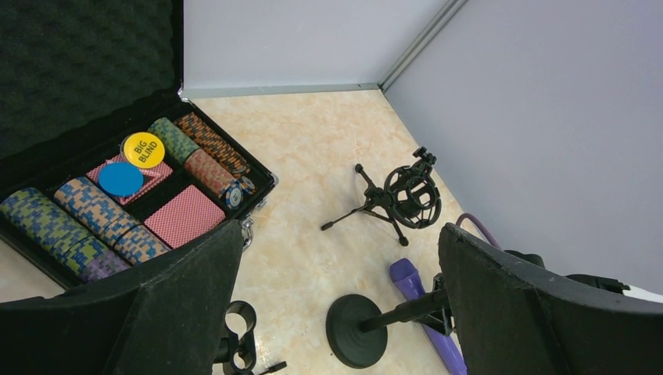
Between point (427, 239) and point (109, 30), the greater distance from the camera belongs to point (427, 239).
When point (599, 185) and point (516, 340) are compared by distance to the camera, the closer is point (516, 340).
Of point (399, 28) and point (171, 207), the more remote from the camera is point (399, 28).
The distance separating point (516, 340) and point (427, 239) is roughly 68.6 cm.
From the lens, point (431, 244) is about 74.4 cm away.
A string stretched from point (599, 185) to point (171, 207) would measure 84.3 cm.
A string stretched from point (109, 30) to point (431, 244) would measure 66.9 cm.
